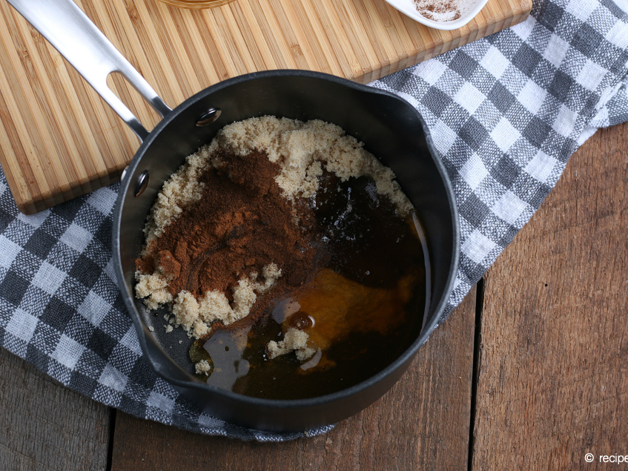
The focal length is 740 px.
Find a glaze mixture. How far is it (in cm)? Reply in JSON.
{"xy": [285, 260], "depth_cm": 37.7}
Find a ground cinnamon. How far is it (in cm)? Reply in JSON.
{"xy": [236, 231], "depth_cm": 37.4}
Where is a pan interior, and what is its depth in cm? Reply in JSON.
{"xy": [301, 104], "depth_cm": 38.1}
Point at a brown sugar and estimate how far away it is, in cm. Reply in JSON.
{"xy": [247, 219], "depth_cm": 37.5}
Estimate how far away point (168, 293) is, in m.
0.371
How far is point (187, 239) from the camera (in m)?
0.370
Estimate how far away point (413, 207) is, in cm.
39.2
